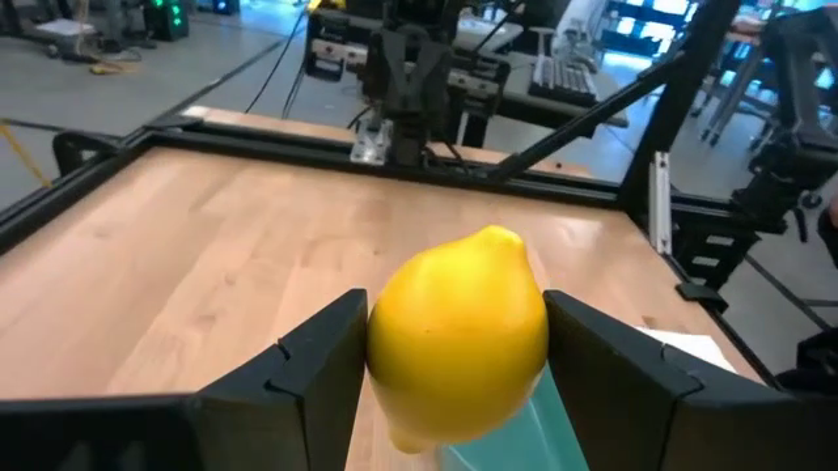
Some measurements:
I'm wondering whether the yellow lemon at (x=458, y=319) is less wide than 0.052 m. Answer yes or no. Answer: yes
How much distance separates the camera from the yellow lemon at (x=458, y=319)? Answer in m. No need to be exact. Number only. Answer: 0.08
